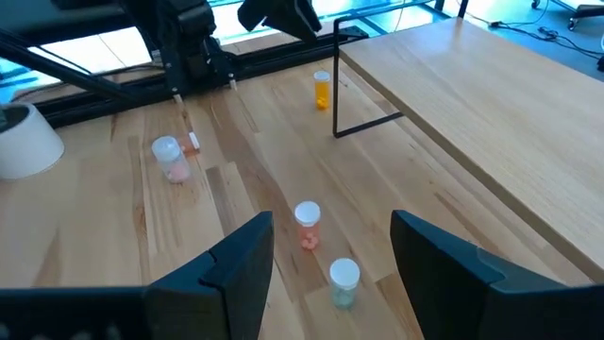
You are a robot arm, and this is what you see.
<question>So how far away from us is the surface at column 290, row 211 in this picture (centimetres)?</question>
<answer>The camera is 39.4cm from the surface at column 290, row 211.</answer>
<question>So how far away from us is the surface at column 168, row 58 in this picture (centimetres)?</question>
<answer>The camera is 57.3cm from the surface at column 168, row 58.</answer>
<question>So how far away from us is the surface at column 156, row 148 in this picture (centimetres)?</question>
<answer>The camera is 40.1cm from the surface at column 156, row 148.</answer>
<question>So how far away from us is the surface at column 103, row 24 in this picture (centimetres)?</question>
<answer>The camera is 79.8cm from the surface at column 103, row 24.</answer>
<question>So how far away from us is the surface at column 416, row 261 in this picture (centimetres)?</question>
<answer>The camera is 8.6cm from the surface at column 416, row 261.</answer>
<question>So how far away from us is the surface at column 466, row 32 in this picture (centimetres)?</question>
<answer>The camera is 40.0cm from the surface at column 466, row 32.</answer>
